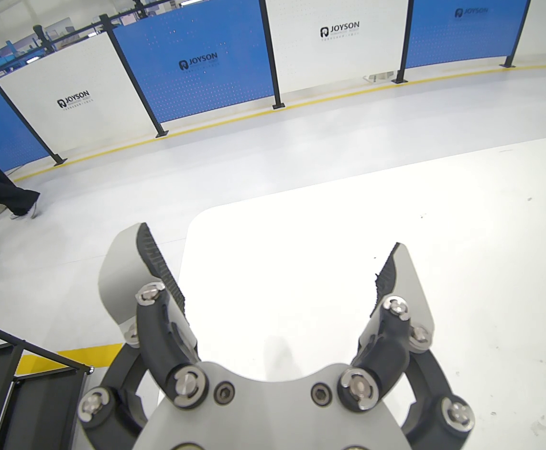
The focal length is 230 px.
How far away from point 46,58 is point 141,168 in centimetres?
142.2

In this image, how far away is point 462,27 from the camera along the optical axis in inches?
84.71

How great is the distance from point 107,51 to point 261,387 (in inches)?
122.11

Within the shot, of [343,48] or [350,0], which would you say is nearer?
[350,0]

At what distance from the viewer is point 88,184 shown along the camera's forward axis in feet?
7.02

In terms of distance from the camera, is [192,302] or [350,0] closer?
[192,302]

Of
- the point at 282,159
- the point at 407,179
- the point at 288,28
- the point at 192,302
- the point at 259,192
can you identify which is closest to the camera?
the point at 192,302

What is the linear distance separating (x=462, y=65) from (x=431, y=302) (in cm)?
342.6

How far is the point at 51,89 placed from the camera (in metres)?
2.19

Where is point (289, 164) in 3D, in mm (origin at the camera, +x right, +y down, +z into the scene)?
(122, -460, 1765)

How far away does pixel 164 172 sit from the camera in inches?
79.91

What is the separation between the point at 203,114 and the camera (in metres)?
2.64

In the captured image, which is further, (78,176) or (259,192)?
(78,176)

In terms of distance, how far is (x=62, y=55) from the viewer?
6.681 feet

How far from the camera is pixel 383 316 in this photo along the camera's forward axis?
81mm

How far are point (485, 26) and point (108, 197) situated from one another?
13.182ft

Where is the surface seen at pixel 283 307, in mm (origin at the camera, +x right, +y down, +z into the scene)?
(13, 105, 287)

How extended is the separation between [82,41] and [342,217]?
3032 mm

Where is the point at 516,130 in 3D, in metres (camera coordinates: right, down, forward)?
(1.826, -0.716, 1.605)

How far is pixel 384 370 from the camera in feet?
0.22

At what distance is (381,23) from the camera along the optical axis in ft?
6.89

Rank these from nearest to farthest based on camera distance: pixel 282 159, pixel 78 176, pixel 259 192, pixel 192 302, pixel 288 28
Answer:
pixel 192 302 < pixel 259 192 < pixel 282 159 < pixel 288 28 < pixel 78 176

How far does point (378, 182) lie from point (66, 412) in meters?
1.48
